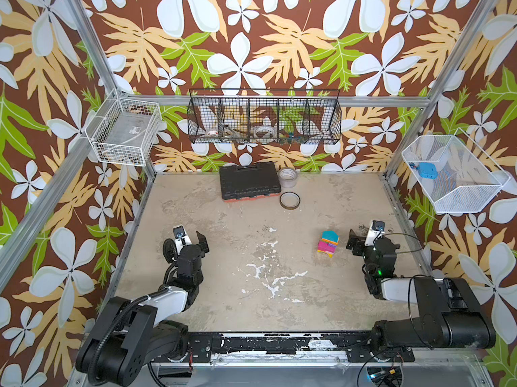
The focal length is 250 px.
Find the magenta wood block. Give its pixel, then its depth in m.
(322, 246), 0.917 m
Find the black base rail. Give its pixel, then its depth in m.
(359, 348), 0.755 m
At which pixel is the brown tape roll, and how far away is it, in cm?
(288, 200), 111.7 cm
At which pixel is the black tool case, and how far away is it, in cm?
(238, 183), 113.4 cm
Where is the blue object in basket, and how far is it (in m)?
(426, 170), 0.875 m
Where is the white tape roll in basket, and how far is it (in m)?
(263, 130), 1.007 m
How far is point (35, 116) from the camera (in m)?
0.607
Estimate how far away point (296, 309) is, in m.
0.843
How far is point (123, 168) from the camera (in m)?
1.015
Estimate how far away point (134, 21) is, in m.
0.763
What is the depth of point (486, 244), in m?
0.717
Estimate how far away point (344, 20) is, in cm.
75.9
